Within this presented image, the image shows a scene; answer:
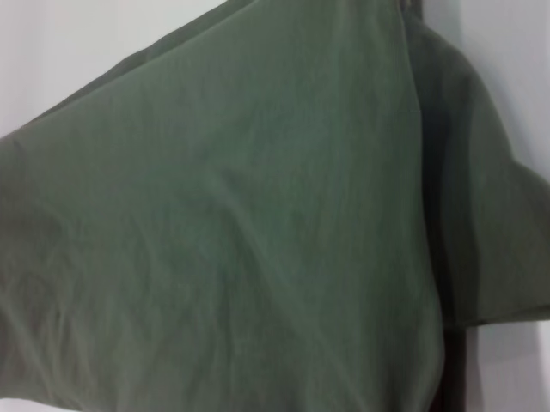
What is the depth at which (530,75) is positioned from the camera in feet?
0.60

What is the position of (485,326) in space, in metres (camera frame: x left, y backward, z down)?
(-0.072, -0.185, 0.042)

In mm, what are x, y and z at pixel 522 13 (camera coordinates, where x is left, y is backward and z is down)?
(-87, -188, -69)

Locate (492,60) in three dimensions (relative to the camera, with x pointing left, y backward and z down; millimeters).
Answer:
(-78, -192, -54)

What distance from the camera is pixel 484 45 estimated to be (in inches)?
7.69

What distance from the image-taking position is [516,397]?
175 millimetres

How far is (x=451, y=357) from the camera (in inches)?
7.51

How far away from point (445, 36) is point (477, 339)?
11.6 cm

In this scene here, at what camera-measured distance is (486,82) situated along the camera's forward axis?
0.633 feet

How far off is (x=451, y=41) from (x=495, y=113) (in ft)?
0.12

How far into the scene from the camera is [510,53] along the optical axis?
0.619 ft

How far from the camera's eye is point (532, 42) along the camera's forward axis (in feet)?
0.60

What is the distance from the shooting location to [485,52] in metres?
0.20

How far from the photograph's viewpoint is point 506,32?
0.19 m
